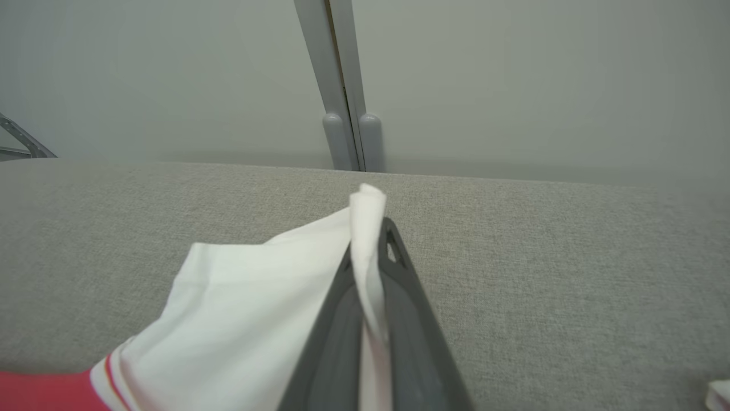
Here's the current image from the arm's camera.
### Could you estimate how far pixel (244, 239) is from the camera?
23.0 cm

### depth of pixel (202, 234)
23.7 cm

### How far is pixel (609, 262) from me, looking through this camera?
19.5 cm

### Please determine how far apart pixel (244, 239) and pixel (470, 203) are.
19.2 cm

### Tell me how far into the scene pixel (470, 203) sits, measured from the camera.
23.9 cm

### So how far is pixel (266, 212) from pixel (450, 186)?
16.0 cm

